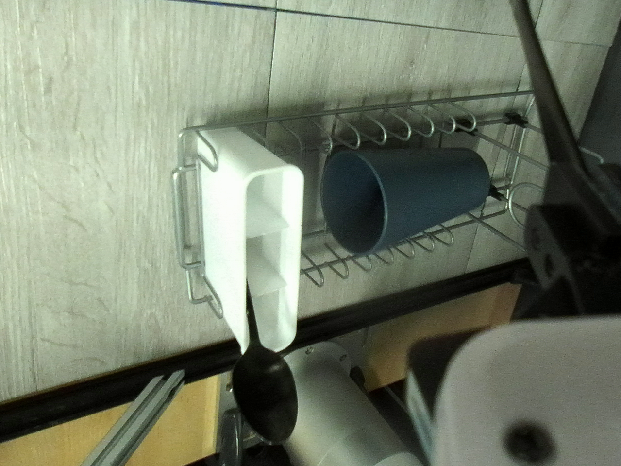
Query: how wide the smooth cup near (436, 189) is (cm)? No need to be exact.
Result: 8 cm
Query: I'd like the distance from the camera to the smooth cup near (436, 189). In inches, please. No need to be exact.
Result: 18 in
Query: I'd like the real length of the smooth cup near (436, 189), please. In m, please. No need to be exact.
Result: 0.16 m
